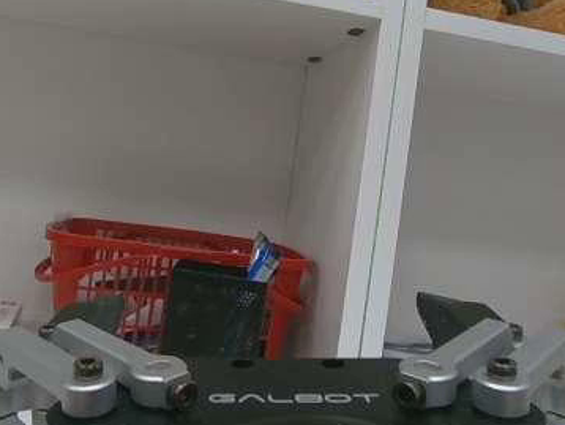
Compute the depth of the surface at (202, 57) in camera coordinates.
0.712 m
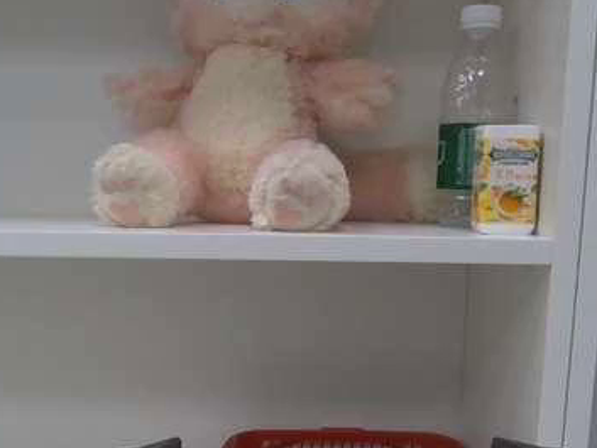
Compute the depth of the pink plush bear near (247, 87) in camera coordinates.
0.571 m
